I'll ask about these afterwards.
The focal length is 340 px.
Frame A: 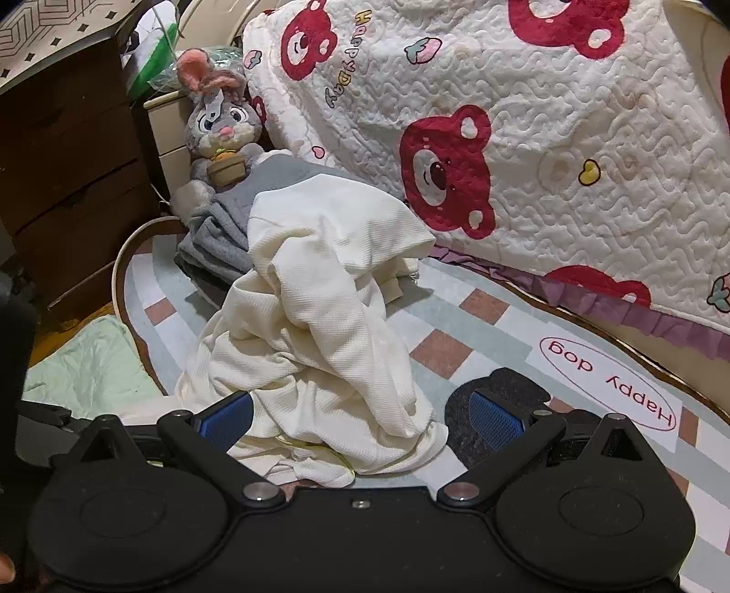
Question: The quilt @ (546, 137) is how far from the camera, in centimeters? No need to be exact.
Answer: 40

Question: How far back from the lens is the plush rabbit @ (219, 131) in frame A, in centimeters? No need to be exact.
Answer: 69

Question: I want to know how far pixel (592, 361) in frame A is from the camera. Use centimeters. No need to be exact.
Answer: 44

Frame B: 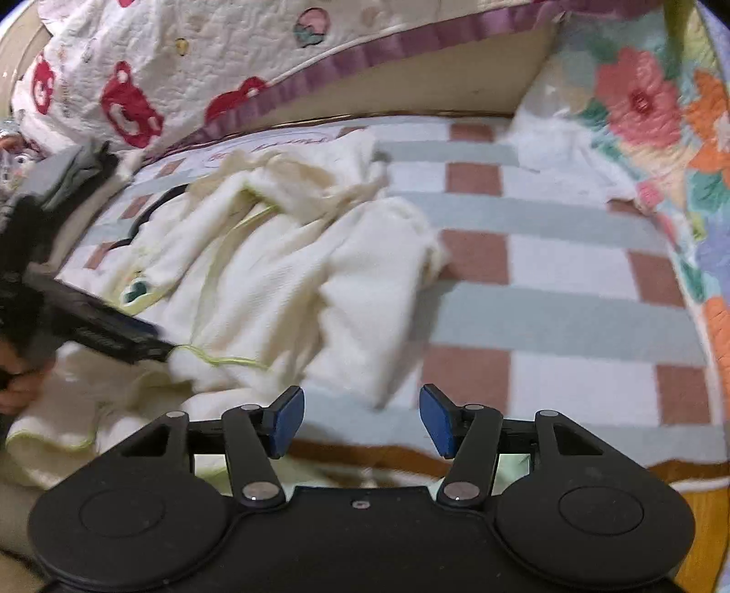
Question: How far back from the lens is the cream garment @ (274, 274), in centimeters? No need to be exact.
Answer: 27

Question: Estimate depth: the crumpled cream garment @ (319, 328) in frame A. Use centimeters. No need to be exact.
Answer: 33

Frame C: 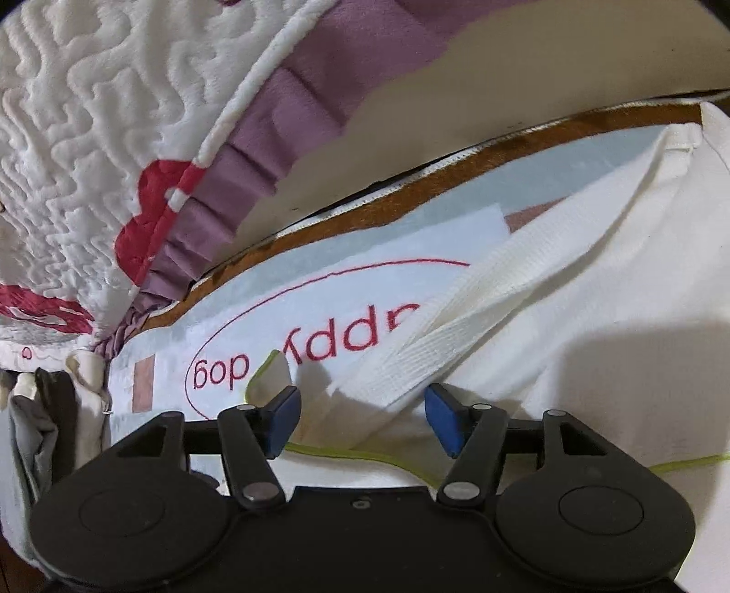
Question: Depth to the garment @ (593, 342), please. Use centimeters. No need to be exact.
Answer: 12

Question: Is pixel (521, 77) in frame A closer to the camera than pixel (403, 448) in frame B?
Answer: No

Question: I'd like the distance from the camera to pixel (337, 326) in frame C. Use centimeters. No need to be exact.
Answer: 21

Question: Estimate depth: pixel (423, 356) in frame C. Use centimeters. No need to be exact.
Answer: 14

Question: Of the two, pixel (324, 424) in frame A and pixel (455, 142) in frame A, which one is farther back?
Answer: pixel (455, 142) in frame A

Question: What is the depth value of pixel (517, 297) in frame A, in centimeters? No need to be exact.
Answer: 56

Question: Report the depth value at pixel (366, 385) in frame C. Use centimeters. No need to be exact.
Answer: 15

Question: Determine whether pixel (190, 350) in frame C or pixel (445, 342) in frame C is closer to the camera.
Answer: pixel (445, 342) in frame C

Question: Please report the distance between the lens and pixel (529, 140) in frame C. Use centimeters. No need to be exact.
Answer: 17

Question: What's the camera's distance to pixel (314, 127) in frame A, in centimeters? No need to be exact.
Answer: 74

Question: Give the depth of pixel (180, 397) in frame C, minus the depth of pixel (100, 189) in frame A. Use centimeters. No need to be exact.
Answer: -22

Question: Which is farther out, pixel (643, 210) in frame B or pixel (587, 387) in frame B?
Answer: pixel (643, 210) in frame B

